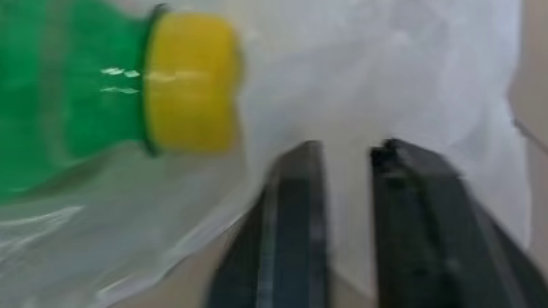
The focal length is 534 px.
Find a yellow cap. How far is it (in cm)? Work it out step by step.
Position in the image: (190, 84)
Endpoints: (187, 152), (195, 11)
Apparent span = sqrt((195 - 187)^2 + (152 - 11)^2) = 141 px
Physical span: about 2.9 cm
Depth = focal length * physical span / apparent span = 534 * 2.9 / 141 = 11.0 cm
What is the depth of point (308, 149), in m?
0.089
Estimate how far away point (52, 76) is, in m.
0.097
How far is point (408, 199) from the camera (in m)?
0.075
